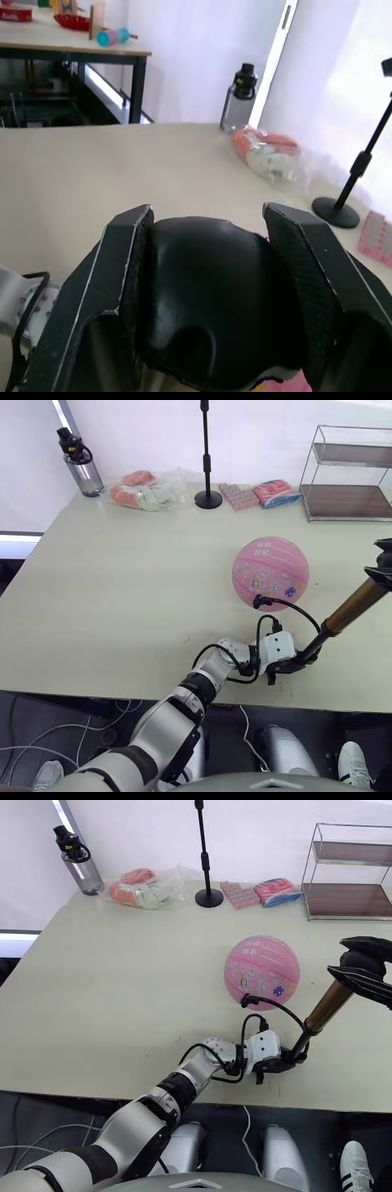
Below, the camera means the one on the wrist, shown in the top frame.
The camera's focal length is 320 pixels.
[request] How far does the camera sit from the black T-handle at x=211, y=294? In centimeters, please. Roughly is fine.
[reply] ~7 cm
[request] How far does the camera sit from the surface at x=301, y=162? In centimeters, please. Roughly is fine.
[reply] ~78 cm
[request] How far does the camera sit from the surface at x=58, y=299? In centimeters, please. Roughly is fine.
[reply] ~6 cm
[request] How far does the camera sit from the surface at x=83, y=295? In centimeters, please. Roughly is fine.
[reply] ~6 cm
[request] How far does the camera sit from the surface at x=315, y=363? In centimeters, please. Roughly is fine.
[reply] ~7 cm
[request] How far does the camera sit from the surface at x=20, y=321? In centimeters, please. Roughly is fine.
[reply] ~29 cm
